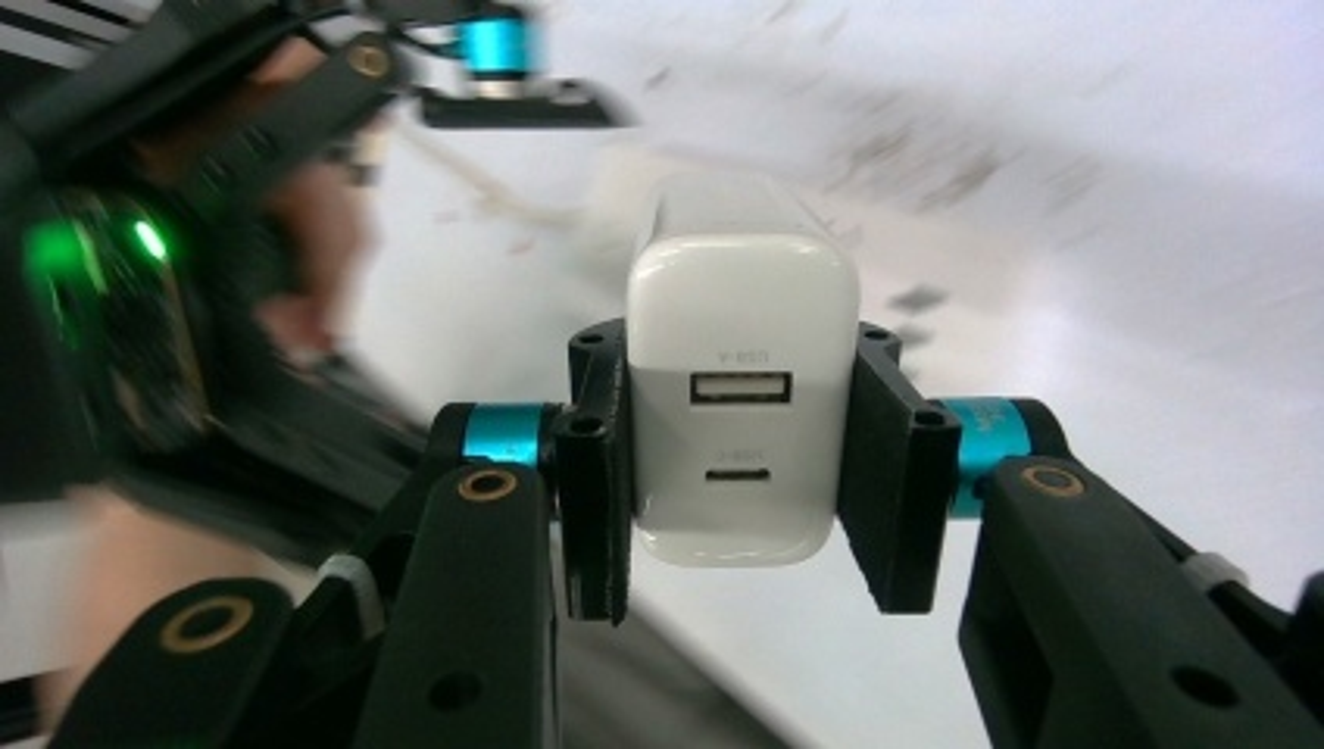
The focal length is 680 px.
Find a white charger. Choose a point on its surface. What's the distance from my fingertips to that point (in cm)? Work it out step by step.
Where the fingertips would meet: pixel (714, 413), depth ≈ 11.2 cm
White charger: pixel (741, 304), depth ≈ 9.1 cm
Ahead = object depth − fingertip depth = 9.1 − 11.2 = -2.1 cm
Right of the fingertips ≈ 0.2 cm
Down from the fingertips ≈ -1.6 cm
Distance = √(ahead² + right² + down²) = √((-2.1)² + 0.2² + (-1.6)²) = 2.6 cm
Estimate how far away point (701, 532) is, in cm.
10.4
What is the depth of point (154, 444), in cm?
13.4
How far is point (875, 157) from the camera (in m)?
0.273
